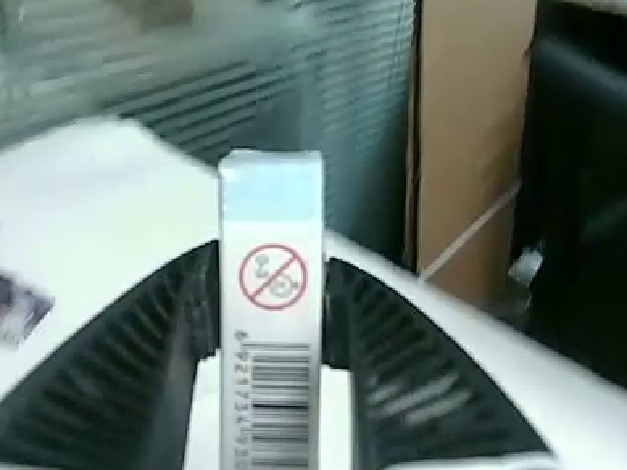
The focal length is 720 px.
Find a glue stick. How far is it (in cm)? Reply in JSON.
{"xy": [269, 412], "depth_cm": 13.4}
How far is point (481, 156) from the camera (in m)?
1.58
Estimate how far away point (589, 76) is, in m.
0.55
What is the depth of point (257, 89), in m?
1.09
